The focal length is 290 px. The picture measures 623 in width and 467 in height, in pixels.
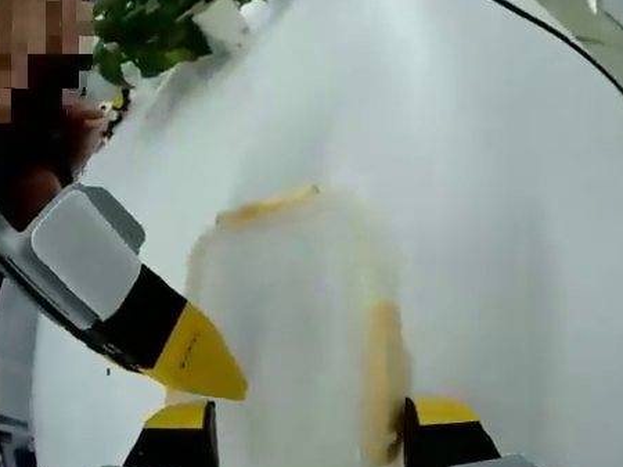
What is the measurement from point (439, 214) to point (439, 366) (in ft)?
0.31

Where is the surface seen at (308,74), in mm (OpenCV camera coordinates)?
(-4, -187, 309)

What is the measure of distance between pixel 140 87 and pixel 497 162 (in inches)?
32.64

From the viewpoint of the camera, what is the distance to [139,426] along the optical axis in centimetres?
21.9

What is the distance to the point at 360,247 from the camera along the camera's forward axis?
0.19 metres

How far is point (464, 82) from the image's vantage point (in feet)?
0.69

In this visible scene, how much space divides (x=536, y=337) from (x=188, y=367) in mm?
170

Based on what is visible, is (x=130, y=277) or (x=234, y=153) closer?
(x=130, y=277)

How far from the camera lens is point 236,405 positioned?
0.606 ft

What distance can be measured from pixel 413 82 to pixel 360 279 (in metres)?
0.19

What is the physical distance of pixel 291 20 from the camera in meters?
0.42

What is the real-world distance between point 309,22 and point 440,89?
11.41 inches

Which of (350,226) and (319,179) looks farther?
(319,179)

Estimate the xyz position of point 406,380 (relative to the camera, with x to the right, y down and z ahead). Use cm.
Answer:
(5.4, 8.2, 14.5)

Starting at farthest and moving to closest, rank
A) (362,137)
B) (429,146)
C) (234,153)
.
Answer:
(234,153) → (362,137) → (429,146)

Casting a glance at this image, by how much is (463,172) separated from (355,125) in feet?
0.34

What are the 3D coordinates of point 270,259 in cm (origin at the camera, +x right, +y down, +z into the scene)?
(-3.1, 2.0, 22.2)

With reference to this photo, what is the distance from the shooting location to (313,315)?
0.19 meters

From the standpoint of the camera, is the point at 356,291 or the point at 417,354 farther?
the point at 356,291

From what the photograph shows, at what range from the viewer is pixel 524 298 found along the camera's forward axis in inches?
5.24

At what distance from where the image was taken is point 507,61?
0.651 feet

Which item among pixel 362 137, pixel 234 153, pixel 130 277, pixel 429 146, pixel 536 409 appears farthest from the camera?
pixel 234 153

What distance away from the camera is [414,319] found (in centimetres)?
15.9
